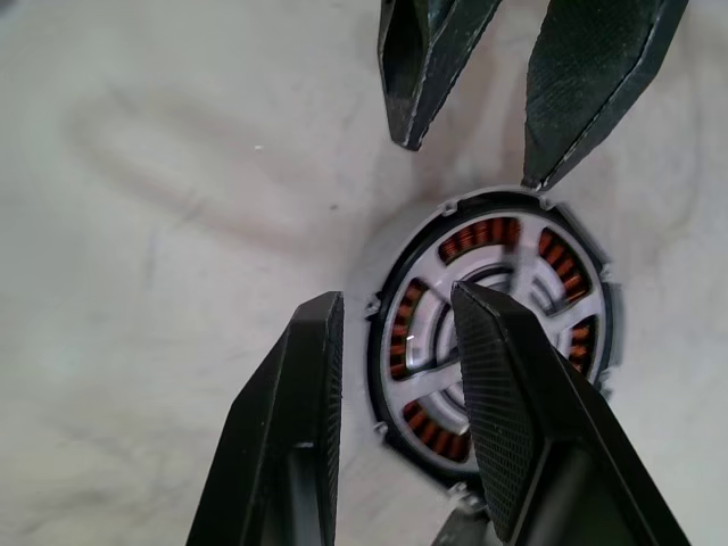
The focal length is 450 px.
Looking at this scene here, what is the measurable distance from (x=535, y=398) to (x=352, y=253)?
94mm

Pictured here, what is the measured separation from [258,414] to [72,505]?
116 mm

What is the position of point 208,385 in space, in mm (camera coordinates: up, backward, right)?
(-36, -144, -48)

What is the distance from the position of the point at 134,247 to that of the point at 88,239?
0.013 metres

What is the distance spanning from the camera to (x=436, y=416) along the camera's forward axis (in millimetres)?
133

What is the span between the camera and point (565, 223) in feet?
0.472

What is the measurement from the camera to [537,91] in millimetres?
104

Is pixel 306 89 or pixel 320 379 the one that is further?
pixel 306 89

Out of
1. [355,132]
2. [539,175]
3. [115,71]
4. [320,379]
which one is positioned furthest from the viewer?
[355,132]

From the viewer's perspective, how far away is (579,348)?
5.75 inches

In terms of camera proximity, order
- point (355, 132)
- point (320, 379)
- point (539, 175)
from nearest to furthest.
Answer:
point (320, 379), point (539, 175), point (355, 132)

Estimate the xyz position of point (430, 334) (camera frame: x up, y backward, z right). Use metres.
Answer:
(-0.019, -0.136, 0.022)

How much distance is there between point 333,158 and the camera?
148 mm

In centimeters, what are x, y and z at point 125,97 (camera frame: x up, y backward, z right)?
(5.1, -12.8, -6.7)

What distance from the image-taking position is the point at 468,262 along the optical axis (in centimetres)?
14.0

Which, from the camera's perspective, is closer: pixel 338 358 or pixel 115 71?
pixel 338 358

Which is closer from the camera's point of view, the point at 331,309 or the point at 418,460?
the point at 331,309

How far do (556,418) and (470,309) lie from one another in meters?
0.033

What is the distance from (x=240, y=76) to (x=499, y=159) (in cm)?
9.3

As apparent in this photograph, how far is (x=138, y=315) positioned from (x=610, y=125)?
0.135 metres

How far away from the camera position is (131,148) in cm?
13.0

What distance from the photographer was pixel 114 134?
0.423ft

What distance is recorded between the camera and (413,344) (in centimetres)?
13.5
